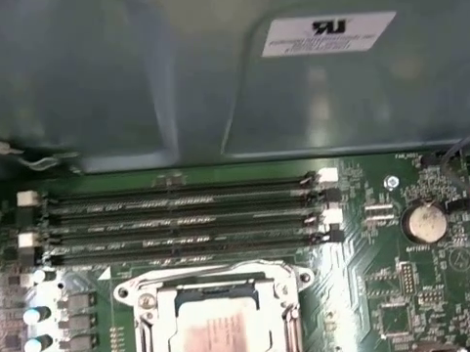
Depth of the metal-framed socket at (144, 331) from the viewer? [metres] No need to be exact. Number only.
0.20

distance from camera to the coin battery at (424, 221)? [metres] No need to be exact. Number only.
0.20

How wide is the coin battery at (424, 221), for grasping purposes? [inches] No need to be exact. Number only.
1

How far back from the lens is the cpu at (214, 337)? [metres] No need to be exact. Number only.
0.19

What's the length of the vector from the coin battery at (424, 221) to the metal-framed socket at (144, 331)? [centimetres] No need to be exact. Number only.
16

